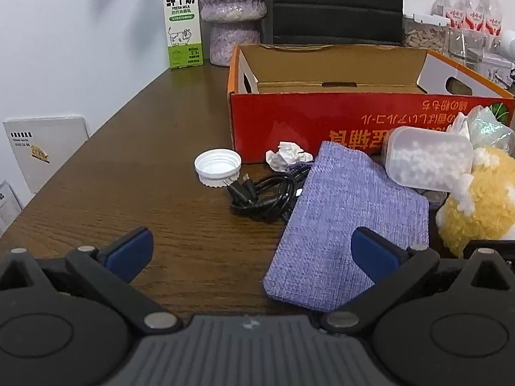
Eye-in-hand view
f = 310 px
Q1. Does the white cap at (216, 166) measure less than 6 cm from side to side? Return a boolean.
A1. true

Q2. How far off is the red box at (304, 95) from the yellow-and-white plush animal at (485, 205)? (Unit: centimetres)
A2. 16.7

Q3. the white cap at (216, 166) or the yellow-and-white plush animal nearer to camera
A3. yellow-and-white plush animal

Q4. What's the camera depth reading for the red box? (Unit: centimetres)
A4. 25.7

